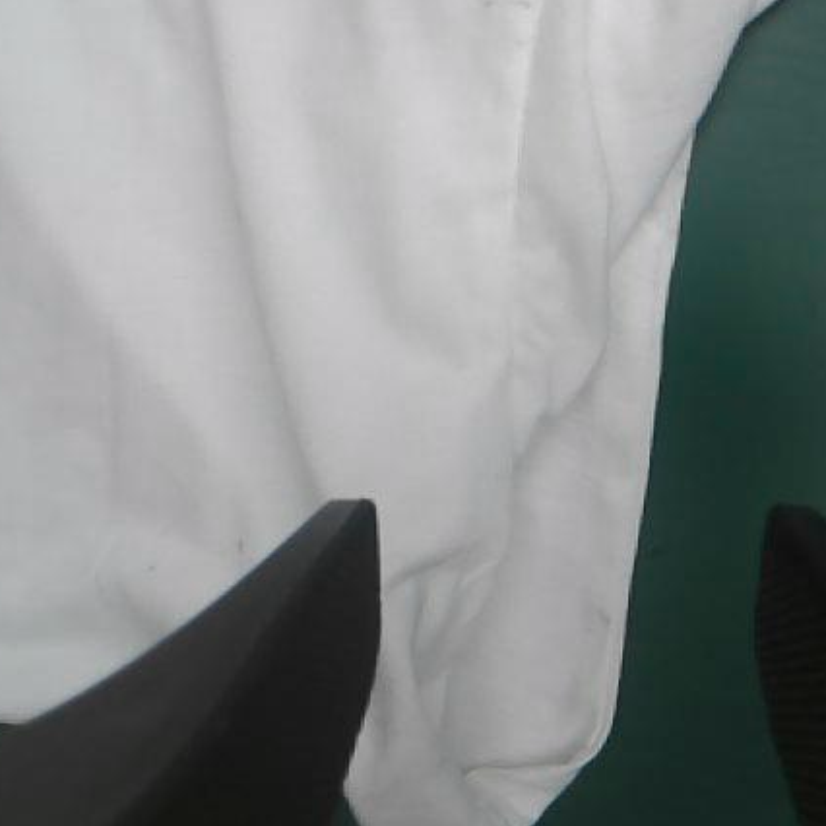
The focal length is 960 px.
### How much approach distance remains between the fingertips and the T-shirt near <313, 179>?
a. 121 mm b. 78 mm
a. 121 mm

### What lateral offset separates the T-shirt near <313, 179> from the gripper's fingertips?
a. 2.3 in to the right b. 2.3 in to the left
b. 2.3 in to the left

